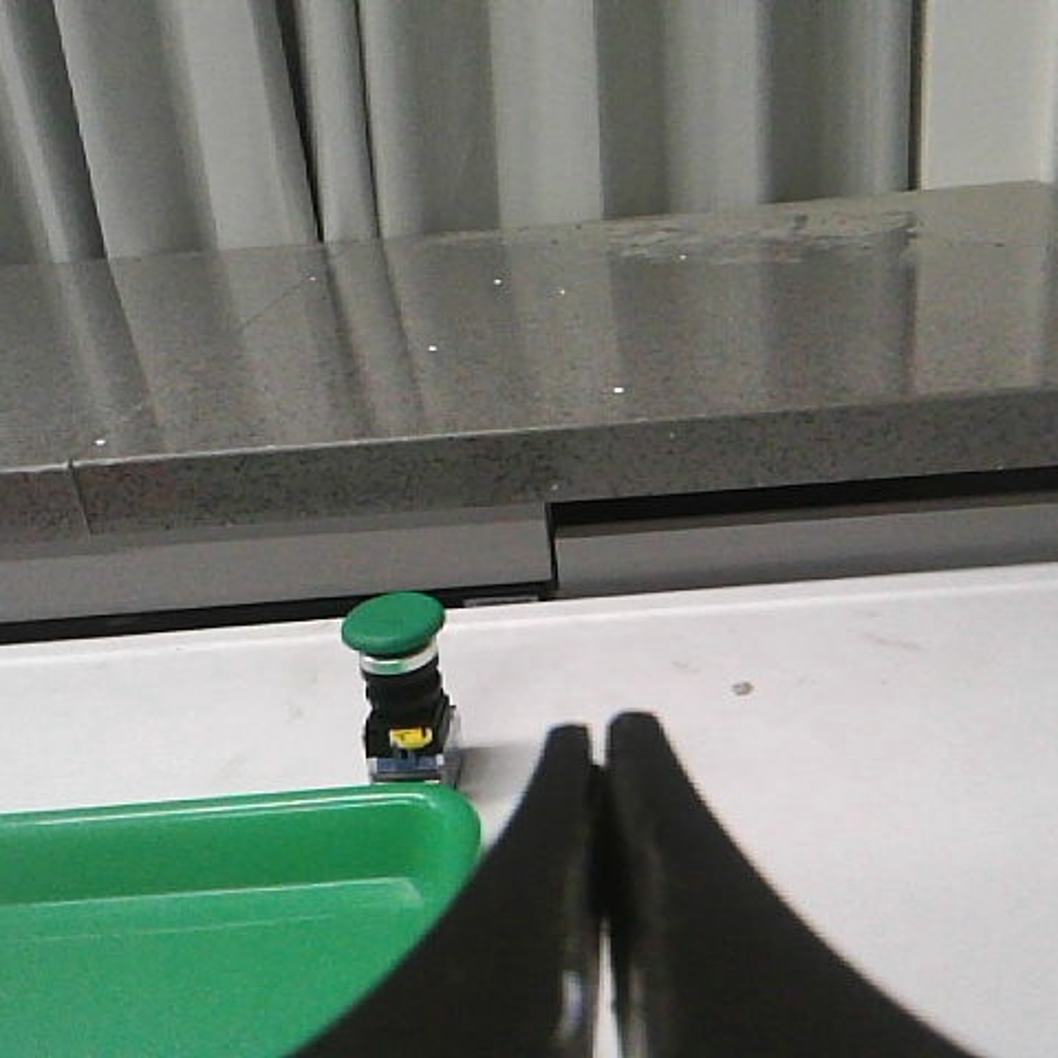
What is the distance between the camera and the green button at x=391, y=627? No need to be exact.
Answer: 39 centimeters from the camera.
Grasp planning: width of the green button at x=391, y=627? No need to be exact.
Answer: That'd be about 4 centimeters.
